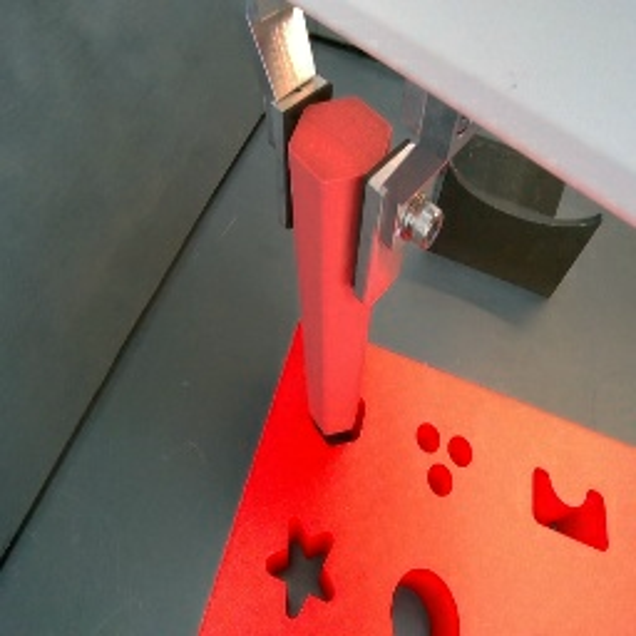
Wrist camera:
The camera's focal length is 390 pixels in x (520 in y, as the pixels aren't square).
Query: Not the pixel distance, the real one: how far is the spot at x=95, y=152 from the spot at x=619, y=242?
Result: 49.2 centimeters
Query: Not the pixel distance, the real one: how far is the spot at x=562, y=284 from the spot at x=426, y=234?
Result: 32.9 centimeters
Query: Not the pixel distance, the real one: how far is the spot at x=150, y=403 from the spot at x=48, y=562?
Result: 9.6 centimeters
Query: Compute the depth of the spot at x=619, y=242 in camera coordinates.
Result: 38.9 centimeters
